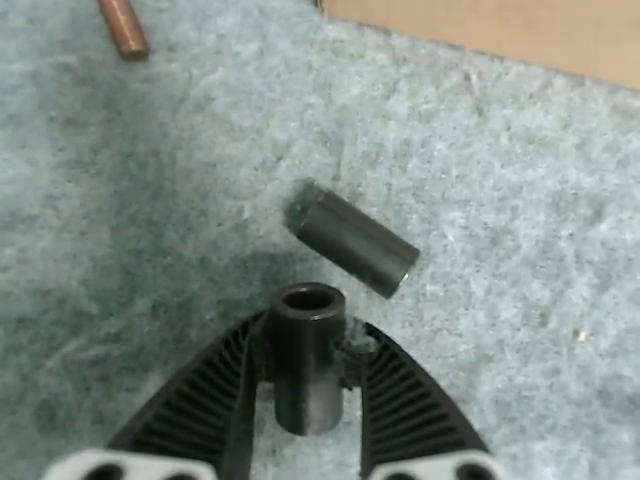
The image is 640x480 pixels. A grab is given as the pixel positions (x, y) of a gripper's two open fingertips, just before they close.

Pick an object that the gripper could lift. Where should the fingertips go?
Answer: [[318, 303], [390, 195]]

